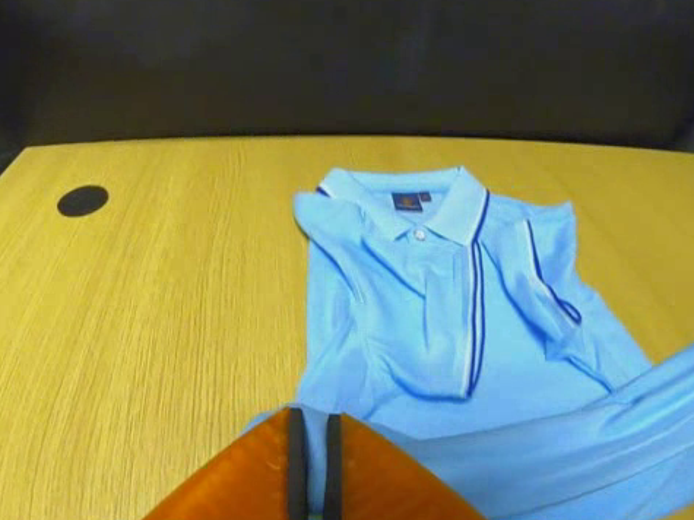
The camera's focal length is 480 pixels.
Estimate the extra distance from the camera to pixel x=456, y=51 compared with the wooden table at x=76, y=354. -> about 0.189 meters
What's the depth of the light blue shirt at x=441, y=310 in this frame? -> about 0.309 meters
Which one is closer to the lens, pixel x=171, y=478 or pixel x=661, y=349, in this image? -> pixel x=171, y=478
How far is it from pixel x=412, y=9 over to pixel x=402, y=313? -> about 0.349 meters
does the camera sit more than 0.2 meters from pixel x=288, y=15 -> yes
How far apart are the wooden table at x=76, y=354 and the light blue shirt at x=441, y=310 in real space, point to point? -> about 0.248 meters
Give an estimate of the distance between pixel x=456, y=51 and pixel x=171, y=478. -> about 0.510 meters
